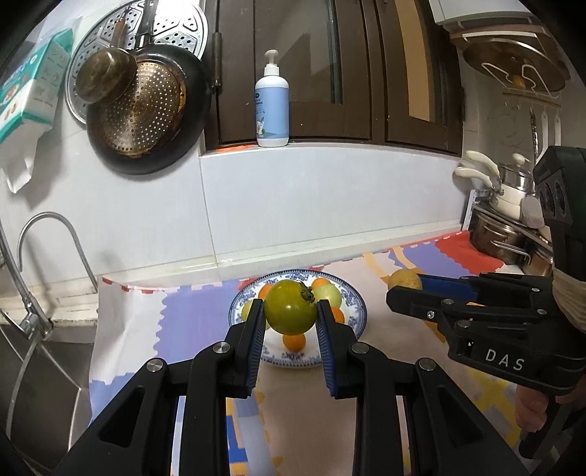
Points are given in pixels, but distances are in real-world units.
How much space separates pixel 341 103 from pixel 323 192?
21.6cm

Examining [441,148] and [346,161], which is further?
[441,148]

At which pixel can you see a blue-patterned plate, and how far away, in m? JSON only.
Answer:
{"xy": [357, 297], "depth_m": 0.363}

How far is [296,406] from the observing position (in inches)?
8.40

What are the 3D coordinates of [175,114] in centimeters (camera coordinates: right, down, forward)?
(-16.3, -19.2, 24.9)

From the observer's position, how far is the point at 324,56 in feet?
1.17

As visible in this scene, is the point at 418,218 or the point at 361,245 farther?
the point at 418,218

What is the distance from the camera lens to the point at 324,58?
35.8 centimetres

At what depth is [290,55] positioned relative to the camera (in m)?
0.34

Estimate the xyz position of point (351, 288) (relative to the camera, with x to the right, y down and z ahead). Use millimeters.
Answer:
(108, 70, 386)

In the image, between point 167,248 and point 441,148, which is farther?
point 441,148

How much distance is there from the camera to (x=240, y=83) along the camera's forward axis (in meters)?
0.34

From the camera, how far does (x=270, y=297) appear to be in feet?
0.36

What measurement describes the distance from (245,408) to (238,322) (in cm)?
14.0

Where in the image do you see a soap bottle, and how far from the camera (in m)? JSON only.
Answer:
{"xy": [272, 106], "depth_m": 0.323}

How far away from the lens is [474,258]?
46.3 cm

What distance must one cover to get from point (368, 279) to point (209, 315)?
30.6cm

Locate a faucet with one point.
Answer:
[29, 302]

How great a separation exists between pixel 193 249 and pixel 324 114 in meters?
0.38

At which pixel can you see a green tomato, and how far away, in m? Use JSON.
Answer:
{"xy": [289, 307], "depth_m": 0.105}

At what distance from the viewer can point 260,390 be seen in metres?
0.23
